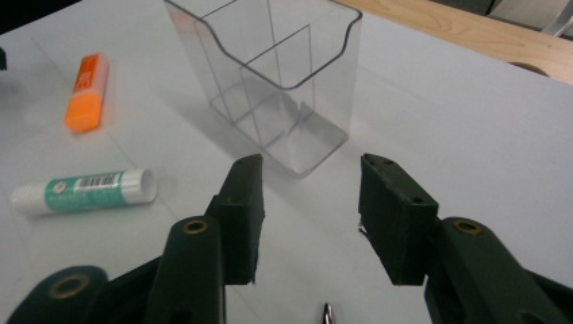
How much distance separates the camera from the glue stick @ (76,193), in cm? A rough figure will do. 21 cm
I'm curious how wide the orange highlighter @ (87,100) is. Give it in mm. 32 mm
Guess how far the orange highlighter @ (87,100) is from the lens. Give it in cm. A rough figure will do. 28 cm
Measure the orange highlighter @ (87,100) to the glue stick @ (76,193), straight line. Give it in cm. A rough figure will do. 11 cm
